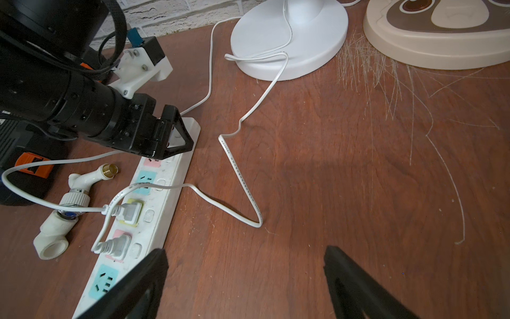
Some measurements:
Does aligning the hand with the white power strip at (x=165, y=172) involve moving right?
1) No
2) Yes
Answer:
1) No
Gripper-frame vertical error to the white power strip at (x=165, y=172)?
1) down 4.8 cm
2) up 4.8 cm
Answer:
1) down 4.8 cm
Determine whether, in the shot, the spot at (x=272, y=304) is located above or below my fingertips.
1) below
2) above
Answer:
1) below
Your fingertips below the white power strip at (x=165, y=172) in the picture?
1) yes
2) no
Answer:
1) yes
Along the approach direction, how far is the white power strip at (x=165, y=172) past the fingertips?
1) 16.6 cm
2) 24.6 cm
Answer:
1) 16.6 cm
